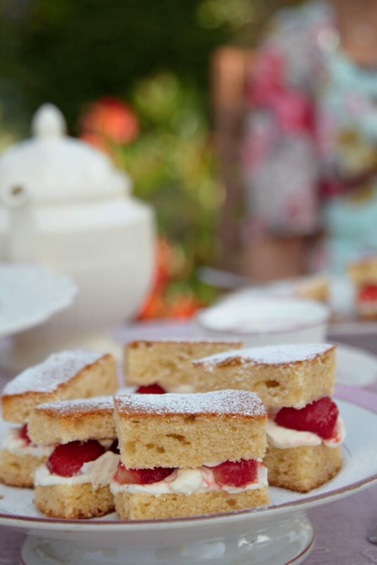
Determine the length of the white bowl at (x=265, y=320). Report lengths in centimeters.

around 9.6 cm

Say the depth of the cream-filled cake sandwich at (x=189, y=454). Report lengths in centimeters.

It's about 56.9 cm away.

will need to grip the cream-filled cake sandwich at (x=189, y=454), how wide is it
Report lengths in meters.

That'd be about 0.070 m.

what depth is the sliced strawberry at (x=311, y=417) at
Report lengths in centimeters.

The sliced strawberry at (x=311, y=417) sits about 62.0 cm away.

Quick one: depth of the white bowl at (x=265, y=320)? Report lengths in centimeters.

About 89.2 cm.

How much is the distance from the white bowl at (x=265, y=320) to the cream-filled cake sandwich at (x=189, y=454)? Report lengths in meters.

About 0.333 m apart.

